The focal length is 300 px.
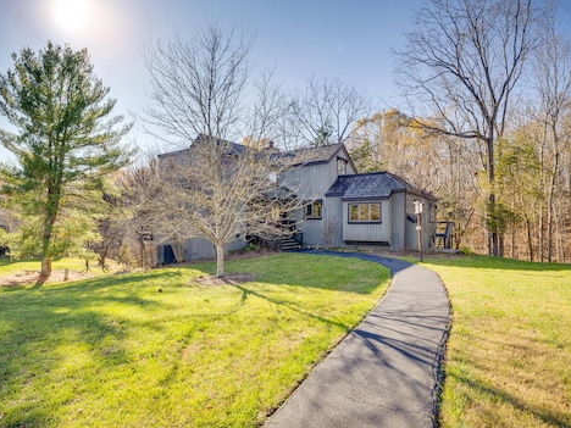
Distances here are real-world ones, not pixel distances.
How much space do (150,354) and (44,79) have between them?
52.0 feet

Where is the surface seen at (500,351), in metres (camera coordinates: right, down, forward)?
(3.16, 2.03, 4.23)

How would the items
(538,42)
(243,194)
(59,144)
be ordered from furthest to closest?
(538,42) > (59,144) > (243,194)

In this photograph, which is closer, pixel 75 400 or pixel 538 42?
pixel 75 400

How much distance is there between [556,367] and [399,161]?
27.7 meters

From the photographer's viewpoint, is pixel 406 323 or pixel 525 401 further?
pixel 406 323

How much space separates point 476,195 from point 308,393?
23.9m

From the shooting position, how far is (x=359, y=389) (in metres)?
3.41

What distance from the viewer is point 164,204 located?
10.7 meters

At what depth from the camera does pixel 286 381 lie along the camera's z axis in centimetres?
361

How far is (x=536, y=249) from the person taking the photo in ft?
87.8

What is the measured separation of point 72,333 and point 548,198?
26.2m

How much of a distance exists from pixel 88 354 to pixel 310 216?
55.0 feet

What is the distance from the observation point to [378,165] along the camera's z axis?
93.2 feet

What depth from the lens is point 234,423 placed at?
2890 mm

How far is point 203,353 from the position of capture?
4.45 metres

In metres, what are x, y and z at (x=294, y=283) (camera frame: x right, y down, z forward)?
(0.29, 2.15, 9.01)

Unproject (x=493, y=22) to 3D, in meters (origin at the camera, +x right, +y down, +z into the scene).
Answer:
(12.05, -10.99, 17.75)

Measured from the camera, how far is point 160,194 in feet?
50.0

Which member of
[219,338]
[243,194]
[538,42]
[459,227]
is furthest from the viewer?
[459,227]

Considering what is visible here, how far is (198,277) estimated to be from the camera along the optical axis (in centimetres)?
1055

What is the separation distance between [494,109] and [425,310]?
17459 millimetres

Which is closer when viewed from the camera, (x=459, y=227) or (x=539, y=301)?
(x=539, y=301)
